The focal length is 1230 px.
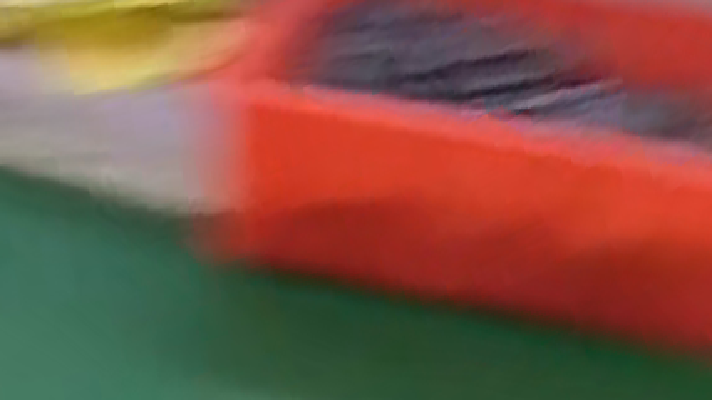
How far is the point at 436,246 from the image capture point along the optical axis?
1.668 ft

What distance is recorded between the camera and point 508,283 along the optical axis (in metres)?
0.523

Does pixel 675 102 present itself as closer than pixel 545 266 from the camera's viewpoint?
No

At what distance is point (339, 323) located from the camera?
1.823ft

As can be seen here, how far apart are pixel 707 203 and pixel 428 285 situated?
0.405ft

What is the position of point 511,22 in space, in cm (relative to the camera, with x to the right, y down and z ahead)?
(7.7, -8.7, 60.9)

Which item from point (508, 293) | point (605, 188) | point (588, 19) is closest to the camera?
point (605, 188)

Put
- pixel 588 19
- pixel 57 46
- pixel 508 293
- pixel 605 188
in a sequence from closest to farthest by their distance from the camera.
1. pixel 605 188
2. pixel 508 293
3. pixel 588 19
4. pixel 57 46

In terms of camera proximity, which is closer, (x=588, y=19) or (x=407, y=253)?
(x=407, y=253)

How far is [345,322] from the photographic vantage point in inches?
21.88

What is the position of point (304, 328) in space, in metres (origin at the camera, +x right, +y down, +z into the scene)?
(-0.024, 0.059, 0.560)

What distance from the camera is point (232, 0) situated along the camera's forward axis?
0.689m

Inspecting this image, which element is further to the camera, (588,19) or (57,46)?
(57,46)

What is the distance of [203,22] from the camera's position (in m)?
0.702

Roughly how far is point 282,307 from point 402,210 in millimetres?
86

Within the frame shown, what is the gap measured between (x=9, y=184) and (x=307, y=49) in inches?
6.05

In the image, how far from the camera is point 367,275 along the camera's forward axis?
1.724 ft

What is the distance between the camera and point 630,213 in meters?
0.483

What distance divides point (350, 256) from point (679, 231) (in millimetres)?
134

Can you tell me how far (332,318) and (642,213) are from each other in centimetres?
15.1

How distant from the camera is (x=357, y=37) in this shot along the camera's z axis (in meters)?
0.601

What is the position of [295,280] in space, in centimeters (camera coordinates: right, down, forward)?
(-2.6, 3.5, 53.4)

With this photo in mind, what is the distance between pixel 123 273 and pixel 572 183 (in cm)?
20.1
